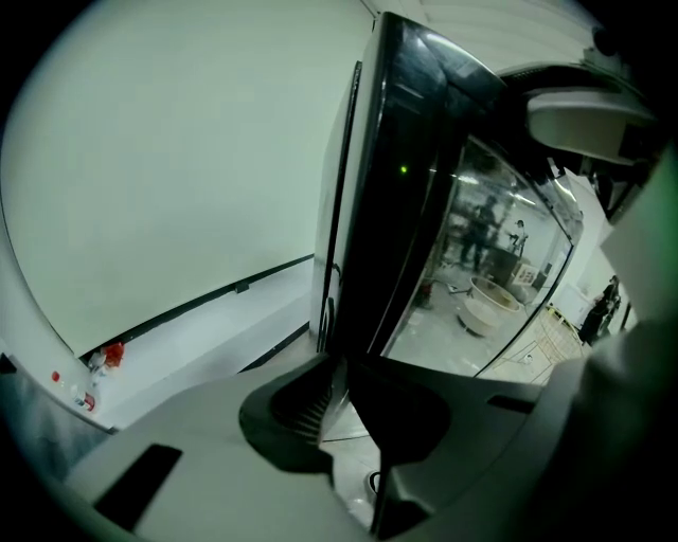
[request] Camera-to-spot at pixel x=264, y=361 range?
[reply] 34.1 in
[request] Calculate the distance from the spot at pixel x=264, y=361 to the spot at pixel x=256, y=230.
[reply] 30.5 in
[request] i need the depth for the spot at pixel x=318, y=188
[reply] 36.1 in
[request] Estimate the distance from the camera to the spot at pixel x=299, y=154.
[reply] 27.5 in
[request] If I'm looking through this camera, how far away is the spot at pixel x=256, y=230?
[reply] 28.1 in
